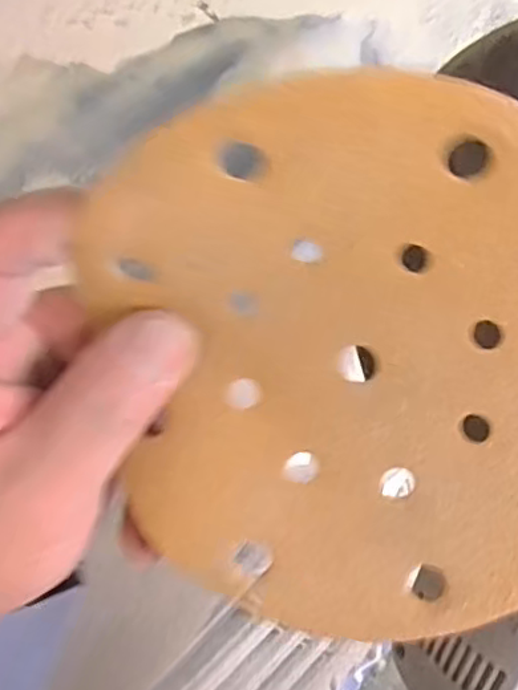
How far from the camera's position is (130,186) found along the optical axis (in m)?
0.164

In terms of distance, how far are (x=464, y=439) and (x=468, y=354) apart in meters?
0.022

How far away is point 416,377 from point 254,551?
0.208 feet

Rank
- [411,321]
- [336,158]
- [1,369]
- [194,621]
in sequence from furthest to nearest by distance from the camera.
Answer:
[194,621] → [1,369] → [411,321] → [336,158]

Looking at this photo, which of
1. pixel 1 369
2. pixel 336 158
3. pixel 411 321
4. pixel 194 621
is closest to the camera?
pixel 336 158

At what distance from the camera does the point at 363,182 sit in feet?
0.509

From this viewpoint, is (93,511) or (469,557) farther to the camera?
(93,511)

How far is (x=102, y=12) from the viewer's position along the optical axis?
70.1 cm

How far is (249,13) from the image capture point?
0.705 m

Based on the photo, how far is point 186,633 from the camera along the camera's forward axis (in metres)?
0.541

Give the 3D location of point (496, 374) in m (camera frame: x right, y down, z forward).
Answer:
(0.056, 0.007, 0.173)

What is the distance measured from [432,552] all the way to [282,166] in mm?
103

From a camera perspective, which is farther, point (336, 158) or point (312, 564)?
point (312, 564)

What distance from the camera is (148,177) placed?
0.529 ft

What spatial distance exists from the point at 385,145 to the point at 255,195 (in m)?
0.030

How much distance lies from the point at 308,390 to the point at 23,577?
9.0 cm

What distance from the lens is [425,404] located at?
7.12 inches

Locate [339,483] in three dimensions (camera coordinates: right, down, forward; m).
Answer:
(0.021, 0.036, 0.192)

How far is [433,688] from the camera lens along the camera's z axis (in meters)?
0.308

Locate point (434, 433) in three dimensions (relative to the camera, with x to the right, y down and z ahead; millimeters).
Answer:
(44, 22, 182)

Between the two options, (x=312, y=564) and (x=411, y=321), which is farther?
(x=312, y=564)

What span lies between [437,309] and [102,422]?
3.45 inches

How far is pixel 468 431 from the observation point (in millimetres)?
180
